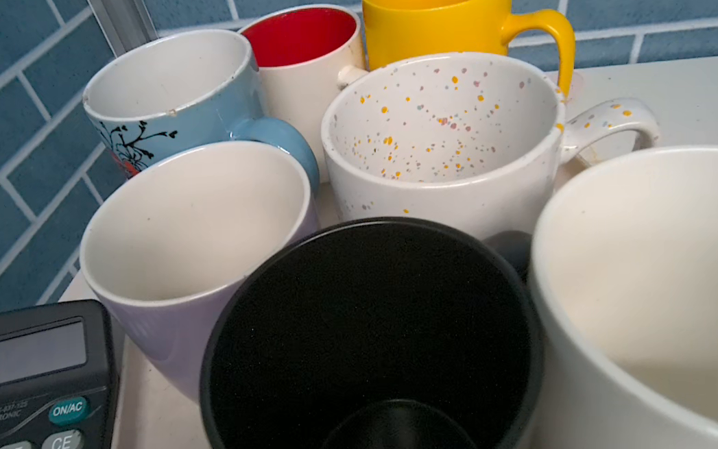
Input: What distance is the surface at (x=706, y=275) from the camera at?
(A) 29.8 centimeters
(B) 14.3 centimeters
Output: (B) 14.3 centimeters
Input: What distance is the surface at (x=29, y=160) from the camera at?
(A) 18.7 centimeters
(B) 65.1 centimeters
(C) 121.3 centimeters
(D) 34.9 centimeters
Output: (D) 34.9 centimeters
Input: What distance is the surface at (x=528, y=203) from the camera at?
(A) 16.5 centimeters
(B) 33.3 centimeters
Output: (A) 16.5 centimeters
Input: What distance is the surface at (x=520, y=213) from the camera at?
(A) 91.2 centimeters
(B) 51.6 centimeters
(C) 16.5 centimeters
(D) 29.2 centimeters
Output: (C) 16.5 centimeters
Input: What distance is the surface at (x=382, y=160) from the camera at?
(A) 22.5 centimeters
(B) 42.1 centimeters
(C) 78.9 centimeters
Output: (A) 22.5 centimeters
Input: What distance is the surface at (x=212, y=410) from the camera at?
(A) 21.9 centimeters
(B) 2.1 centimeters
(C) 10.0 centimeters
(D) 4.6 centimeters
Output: (C) 10.0 centimeters
